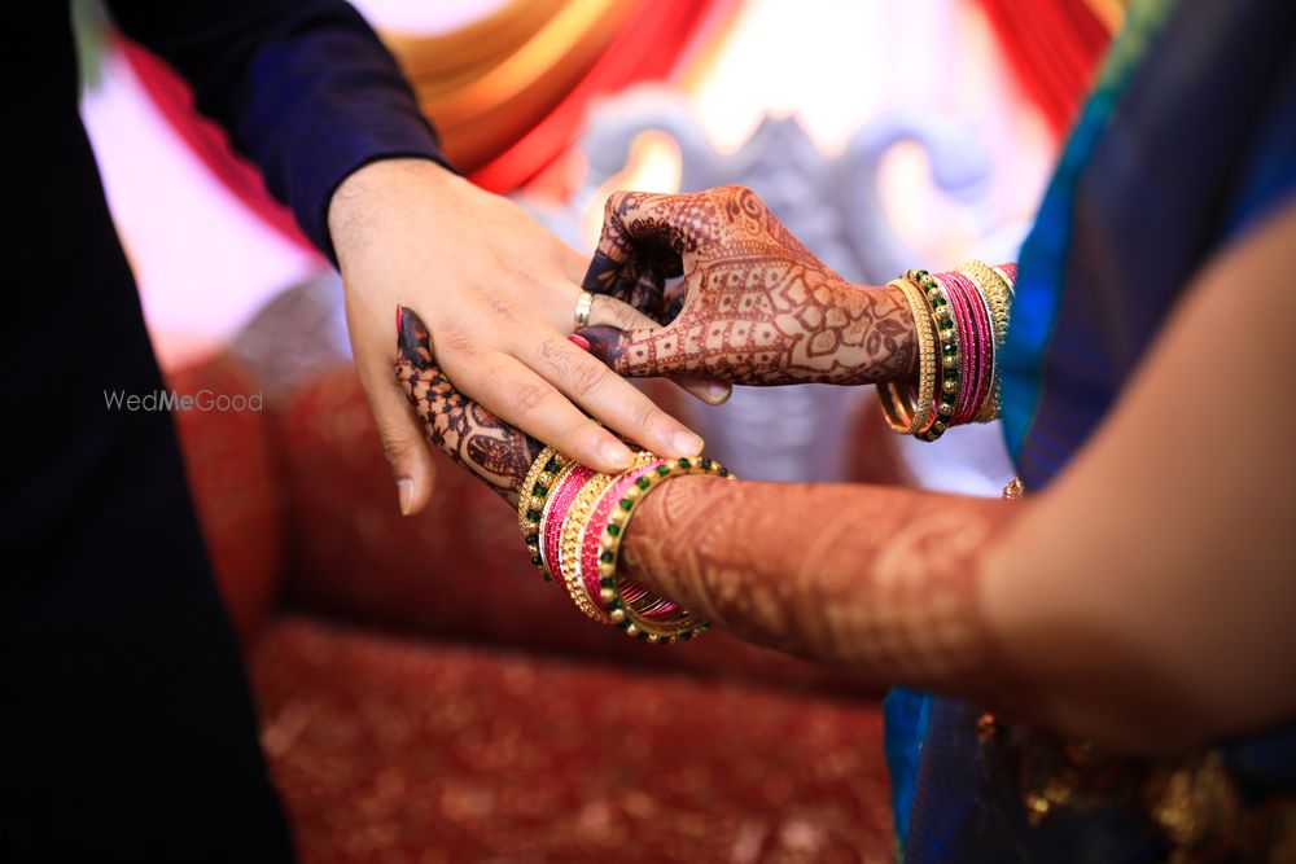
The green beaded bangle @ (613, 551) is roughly 6.3cm across.
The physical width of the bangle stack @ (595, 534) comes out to 7.6cm.
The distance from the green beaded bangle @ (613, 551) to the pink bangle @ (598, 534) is 0.9cm.
